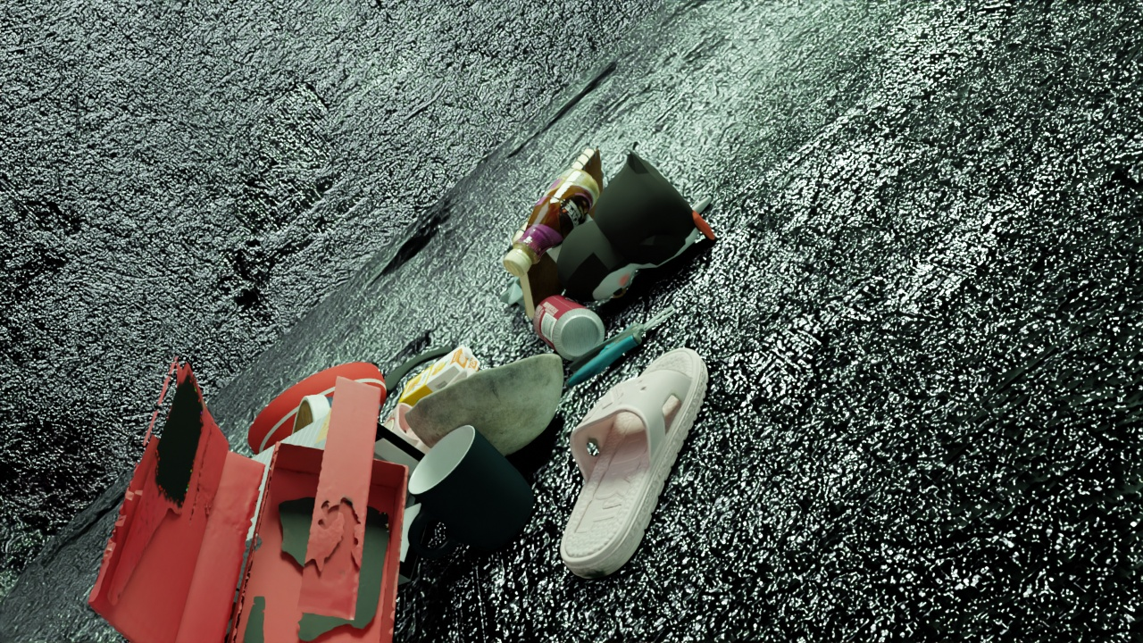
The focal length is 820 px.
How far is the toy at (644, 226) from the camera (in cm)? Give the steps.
Opposite edges: (664, 176), (573, 299)
Actual span across the line of sight ≈ 18.9 cm
Apparent span = √((664 − 573)² + (299 − 176)²) = 153 px
Distance from the camera = focal length × actual span ÷ apparent span = 820 × 18.9 ÷ 153 = 101.3 cm
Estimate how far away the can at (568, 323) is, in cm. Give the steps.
Opposite edges: (541, 300), (595, 348)
Actual span across the line of sight ≈ 8.7 cm
Apparent span = √((595 − 541)² + (348 − 300)²) = 72 px
Distance from the camera = focal length × actual span ÷ apparent span = 820 × 8.7 ÷ 72 = 99.1 cm
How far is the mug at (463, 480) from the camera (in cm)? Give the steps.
Opposite edges: (427, 452), (515, 536)
Actual span across the line of sight ≈ 11.6 cm
Apparent span = √((515 − 427)² + (536 − 452)²) = 122 px
Distance from the camera = focal length × actual span ÷ apparent span = 820 × 11.6 ÷ 122 = 78.0 cm
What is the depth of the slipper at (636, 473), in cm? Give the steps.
Opposite edges: (678, 348), (577, 576)
Actual span across the line of sight ≈ 21.4 cm
Apparent span = √((678 − 577)² + (576 − 348)²) = 249 px
Distance from the camera = focal length × actual span ÷ apparent span = 820 × 21.4 ÷ 249 = 70.5 cm
